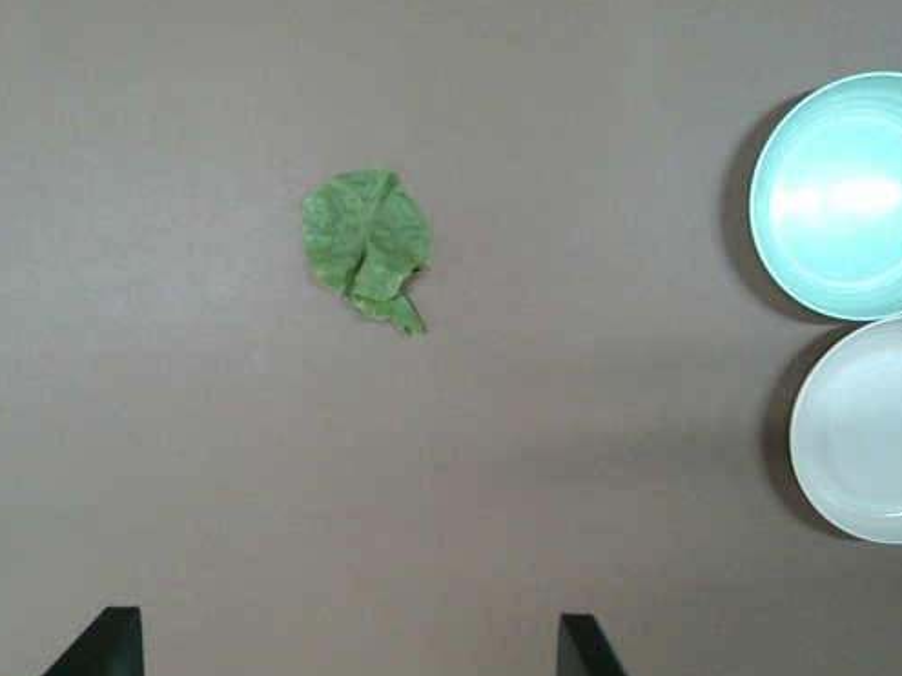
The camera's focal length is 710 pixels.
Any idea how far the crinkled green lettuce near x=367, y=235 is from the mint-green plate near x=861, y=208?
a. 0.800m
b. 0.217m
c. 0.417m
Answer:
c
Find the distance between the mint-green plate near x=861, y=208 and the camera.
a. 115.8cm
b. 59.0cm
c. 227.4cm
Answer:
b
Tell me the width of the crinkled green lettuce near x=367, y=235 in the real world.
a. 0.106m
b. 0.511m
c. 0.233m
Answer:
a
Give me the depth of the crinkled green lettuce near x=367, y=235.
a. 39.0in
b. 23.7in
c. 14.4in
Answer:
b
